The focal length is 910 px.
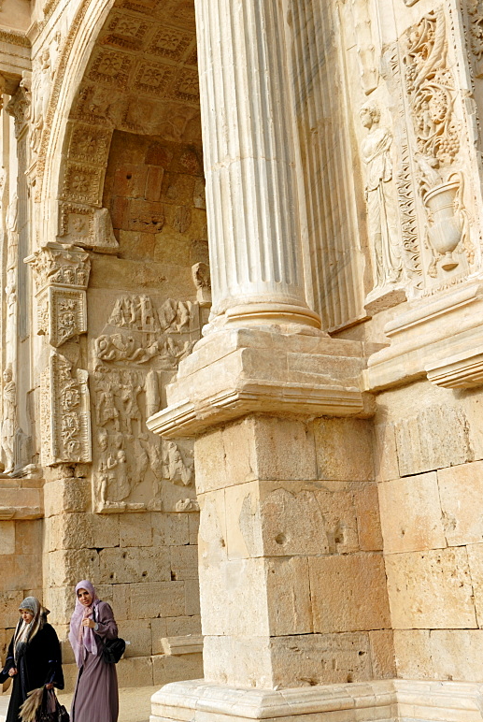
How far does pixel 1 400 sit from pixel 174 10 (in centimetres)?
535

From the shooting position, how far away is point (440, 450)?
4458 mm

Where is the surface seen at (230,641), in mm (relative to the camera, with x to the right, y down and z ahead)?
(-58, 1439, 4695)

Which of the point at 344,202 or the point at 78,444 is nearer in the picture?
the point at 344,202

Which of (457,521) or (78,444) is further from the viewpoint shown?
(78,444)

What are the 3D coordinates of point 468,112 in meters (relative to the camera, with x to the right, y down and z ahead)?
(1.12, -1.22, 4.44)

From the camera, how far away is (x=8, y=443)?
1140 centimetres

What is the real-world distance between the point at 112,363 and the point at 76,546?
220 cm

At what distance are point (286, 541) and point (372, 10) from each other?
3.17 meters

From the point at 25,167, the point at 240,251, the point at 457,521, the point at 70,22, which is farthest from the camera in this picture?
the point at 25,167

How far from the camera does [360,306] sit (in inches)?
212

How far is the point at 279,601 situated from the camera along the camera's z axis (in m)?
4.43

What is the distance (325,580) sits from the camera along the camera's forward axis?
4605 millimetres

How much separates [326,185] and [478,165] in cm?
143

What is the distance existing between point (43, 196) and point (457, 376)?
7763 mm

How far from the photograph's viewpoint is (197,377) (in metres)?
4.89

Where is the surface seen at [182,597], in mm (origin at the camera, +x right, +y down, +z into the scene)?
(-665, 2661, 10276)

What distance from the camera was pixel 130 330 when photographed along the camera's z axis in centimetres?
1094

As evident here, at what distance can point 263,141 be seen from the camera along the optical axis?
17.5 ft

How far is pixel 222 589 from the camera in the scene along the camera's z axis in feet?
15.8

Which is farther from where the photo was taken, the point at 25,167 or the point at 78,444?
the point at 25,167

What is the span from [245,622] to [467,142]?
262cm

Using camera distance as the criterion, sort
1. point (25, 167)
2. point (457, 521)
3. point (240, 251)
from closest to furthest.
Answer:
point (457, 521) < point (240, 251) < point (25, 167)
